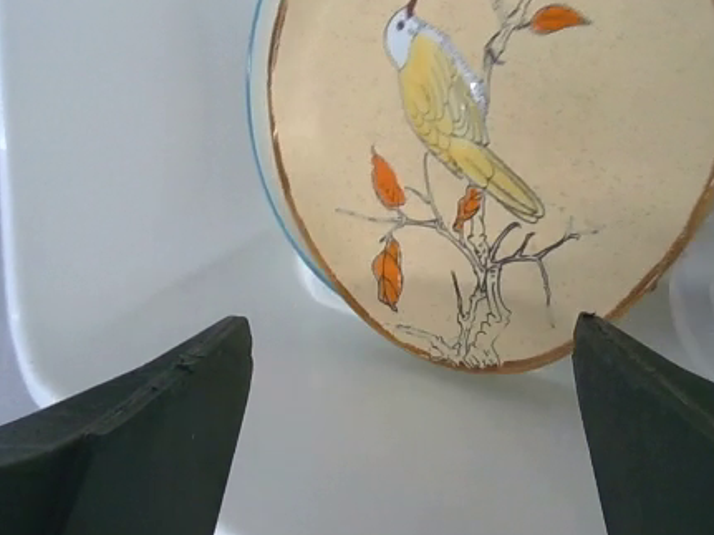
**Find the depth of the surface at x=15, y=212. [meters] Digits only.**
0.298

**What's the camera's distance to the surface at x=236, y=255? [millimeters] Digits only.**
366

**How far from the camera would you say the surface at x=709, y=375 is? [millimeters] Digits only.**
225

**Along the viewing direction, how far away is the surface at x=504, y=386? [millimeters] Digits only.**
269

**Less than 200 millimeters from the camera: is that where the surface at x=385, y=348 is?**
No

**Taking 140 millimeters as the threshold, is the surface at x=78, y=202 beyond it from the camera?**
Yes

